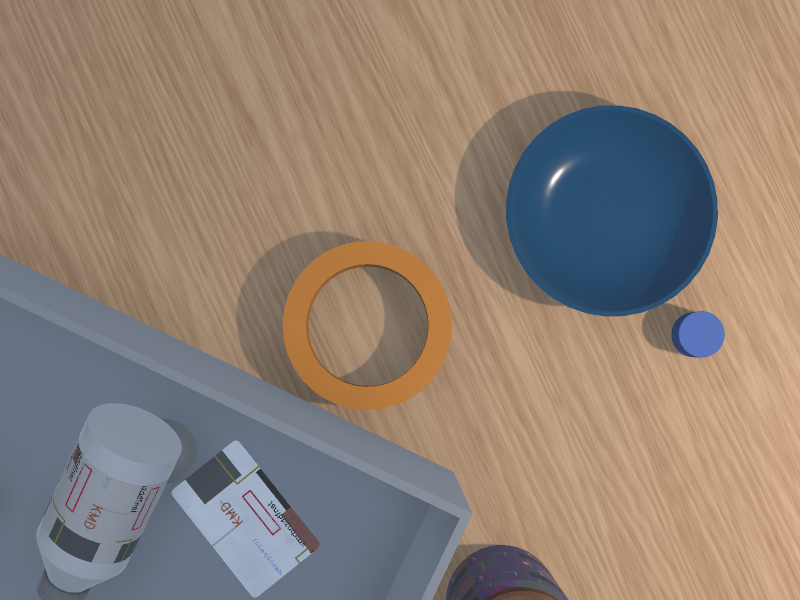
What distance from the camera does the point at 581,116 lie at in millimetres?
818

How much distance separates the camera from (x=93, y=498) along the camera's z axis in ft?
2.443

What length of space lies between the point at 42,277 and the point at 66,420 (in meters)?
0.093

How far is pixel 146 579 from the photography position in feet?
2.723

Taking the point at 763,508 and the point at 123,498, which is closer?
the point at 123,498

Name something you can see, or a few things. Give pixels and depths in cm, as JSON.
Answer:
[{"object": "bottle", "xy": [104, 499], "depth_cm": 74.4}]

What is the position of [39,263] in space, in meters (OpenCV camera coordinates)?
(-0.230, -0.023, 0.841)

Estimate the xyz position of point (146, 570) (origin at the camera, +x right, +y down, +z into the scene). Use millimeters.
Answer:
(-160, 170, 830)

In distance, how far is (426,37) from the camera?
84.7 cm

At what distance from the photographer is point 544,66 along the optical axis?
846 millimetres

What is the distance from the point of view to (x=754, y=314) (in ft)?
2.755

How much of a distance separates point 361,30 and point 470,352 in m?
0.218

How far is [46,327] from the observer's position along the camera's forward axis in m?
0.836

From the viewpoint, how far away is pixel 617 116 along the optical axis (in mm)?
822

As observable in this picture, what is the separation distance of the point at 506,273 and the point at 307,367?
0.141 meters

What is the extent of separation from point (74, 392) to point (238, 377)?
134mm
